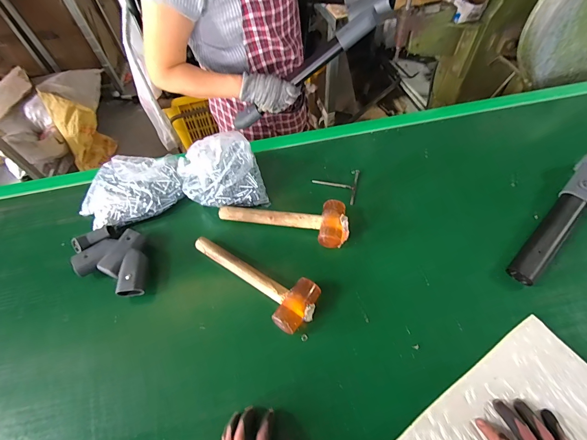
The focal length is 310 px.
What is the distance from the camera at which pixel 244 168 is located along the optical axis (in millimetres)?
698

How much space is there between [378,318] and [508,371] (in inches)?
8.45

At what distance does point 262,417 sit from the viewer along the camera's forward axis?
473mm

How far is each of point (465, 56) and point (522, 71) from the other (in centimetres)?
18.0

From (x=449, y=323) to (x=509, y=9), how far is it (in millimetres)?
947

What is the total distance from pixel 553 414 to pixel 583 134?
0.71 meters

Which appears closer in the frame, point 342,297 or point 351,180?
point 342,297

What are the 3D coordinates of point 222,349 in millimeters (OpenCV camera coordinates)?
(-129, 237, 569)

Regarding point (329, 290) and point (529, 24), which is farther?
point (529, 24)

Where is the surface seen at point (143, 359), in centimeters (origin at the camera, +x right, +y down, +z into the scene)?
(-26.7, 24.9, 55.2)

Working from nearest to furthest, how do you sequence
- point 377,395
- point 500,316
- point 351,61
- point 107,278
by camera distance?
point 377,395
point 500,316
point 107,278
point 351,61

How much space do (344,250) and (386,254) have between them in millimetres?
85

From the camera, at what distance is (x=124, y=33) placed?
44.50 inches

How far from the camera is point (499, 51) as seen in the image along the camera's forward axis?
1.03 meters

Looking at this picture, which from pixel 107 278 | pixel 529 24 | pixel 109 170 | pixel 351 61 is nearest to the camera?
pixel 107 278

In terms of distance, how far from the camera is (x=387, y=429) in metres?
0.47

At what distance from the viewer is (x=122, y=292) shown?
23.44 inches

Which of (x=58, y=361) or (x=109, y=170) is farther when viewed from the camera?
(x=109, y=170)

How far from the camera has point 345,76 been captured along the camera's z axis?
1984 millimetres

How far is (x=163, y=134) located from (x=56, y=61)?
1299 millimetres

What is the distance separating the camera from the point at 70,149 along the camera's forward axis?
6.317ft

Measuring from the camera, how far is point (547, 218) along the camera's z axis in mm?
641

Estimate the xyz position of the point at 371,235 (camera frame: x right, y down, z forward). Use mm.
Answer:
(168, 34, 668)
